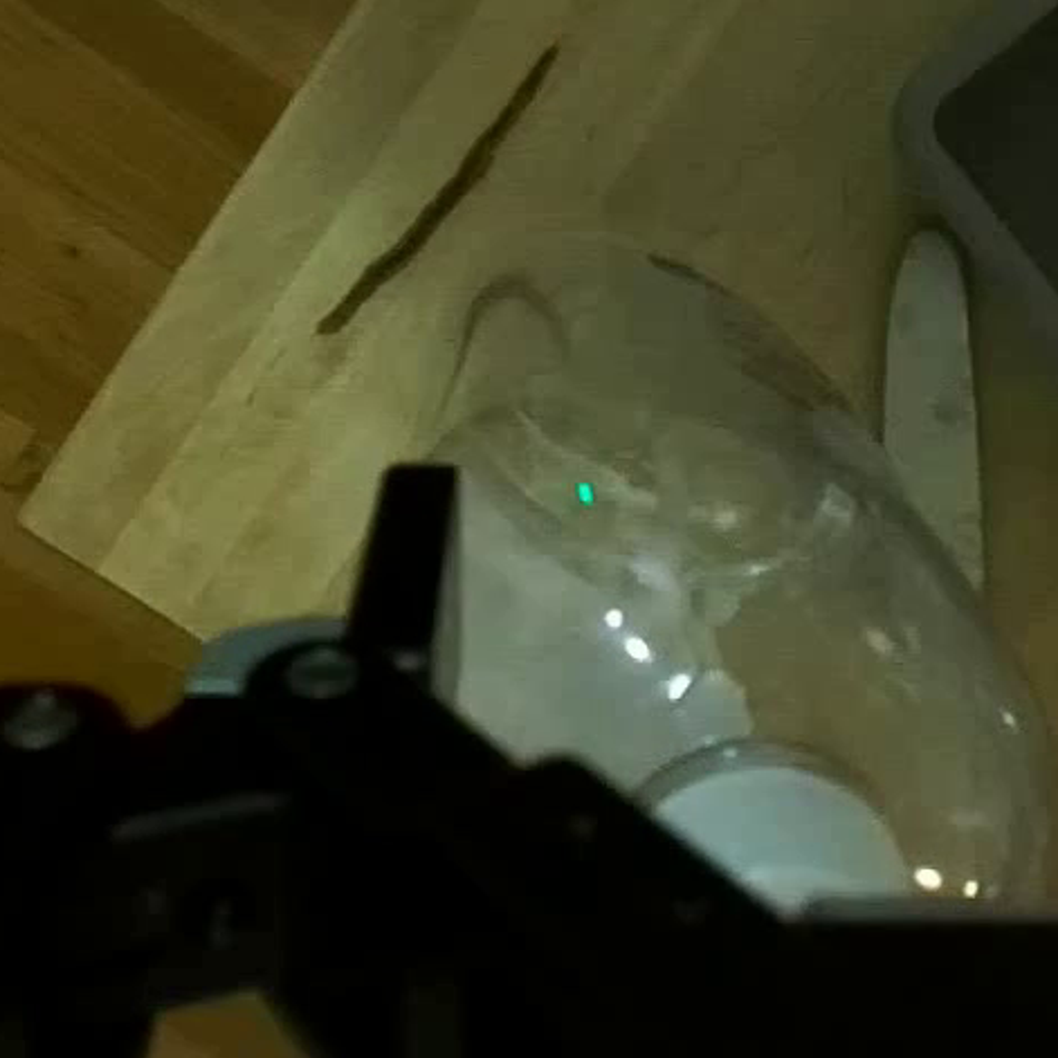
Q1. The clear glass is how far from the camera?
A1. 18.5 cm

